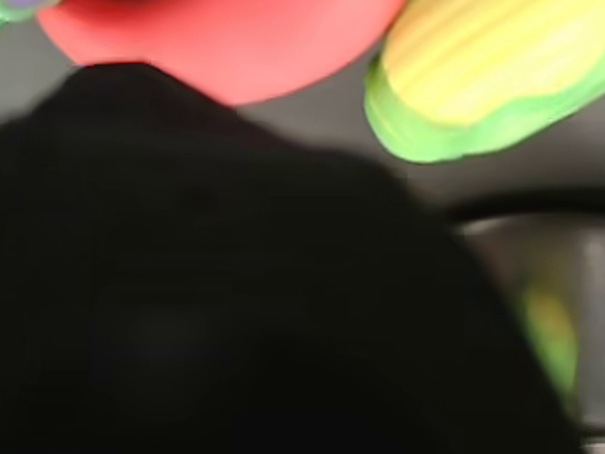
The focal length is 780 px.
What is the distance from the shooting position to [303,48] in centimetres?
18.4

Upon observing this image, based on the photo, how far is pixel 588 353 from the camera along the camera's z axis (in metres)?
0.25

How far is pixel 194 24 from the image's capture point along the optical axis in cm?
19.4

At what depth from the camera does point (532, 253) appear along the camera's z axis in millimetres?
275
